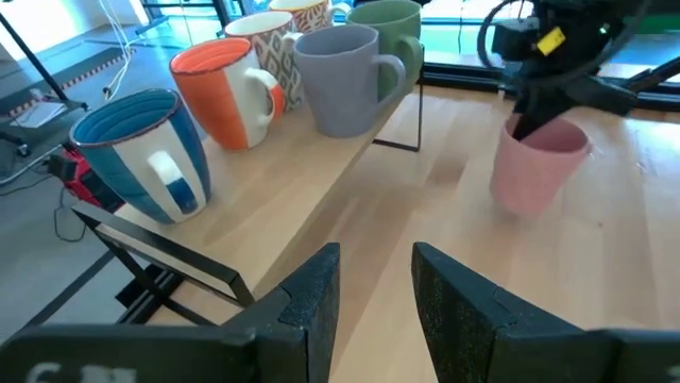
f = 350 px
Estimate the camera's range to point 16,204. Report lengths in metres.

2.194

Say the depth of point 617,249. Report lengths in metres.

0.414

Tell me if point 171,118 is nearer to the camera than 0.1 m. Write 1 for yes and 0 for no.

0

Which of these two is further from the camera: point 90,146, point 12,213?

point 12,213

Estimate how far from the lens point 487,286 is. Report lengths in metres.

0.075

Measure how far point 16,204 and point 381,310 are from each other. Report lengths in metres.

2.803

